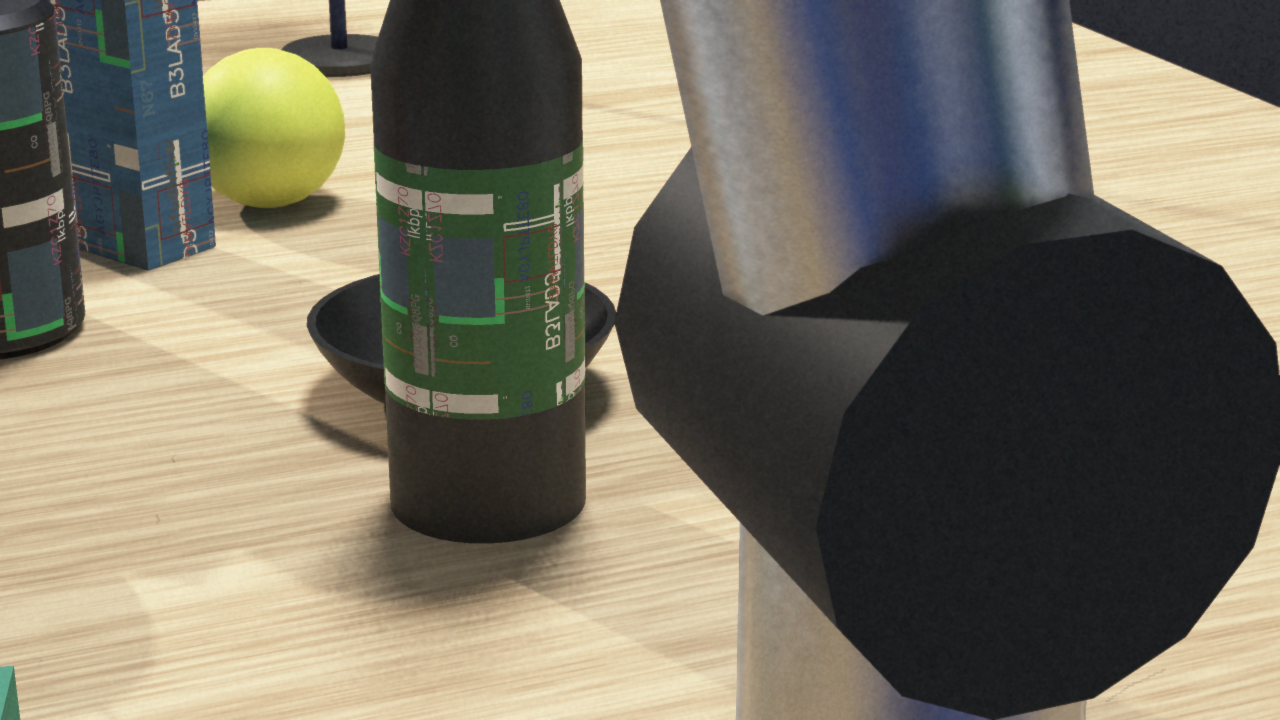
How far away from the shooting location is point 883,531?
1.081ft

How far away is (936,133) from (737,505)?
7.4cm

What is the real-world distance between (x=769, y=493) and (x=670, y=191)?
0.072 m

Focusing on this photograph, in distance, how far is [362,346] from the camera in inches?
30.18

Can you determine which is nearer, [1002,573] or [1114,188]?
[1002,573]

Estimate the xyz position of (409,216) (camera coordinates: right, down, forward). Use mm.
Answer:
(-65, -40, 621)

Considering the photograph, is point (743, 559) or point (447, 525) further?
point (447, 525)

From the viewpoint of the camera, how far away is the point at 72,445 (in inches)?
28.26

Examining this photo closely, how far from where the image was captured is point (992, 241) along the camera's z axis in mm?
324

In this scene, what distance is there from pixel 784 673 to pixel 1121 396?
0.259ft

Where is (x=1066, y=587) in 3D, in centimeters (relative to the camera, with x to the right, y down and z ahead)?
(6.6, 3.5, 34.6)

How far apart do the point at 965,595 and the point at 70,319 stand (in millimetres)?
527

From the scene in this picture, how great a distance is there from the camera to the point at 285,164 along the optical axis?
90.9 cm

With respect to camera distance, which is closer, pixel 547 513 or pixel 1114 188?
pixel 547 513

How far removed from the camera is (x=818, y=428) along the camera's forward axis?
12.84 inches

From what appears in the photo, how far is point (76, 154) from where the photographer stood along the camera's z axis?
0.874 m

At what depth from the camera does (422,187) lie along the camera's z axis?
0.615m
